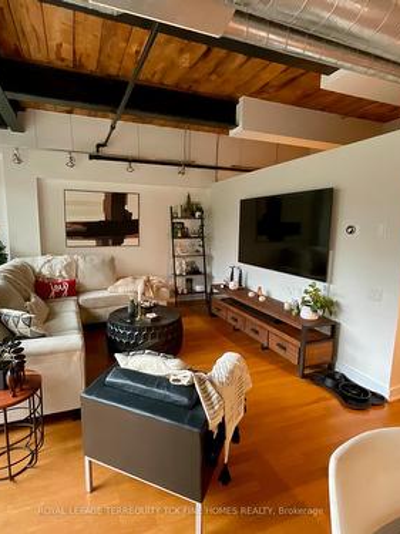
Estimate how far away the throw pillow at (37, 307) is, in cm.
298.9
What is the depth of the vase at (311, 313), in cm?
285.9
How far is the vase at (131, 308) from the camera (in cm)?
308.8
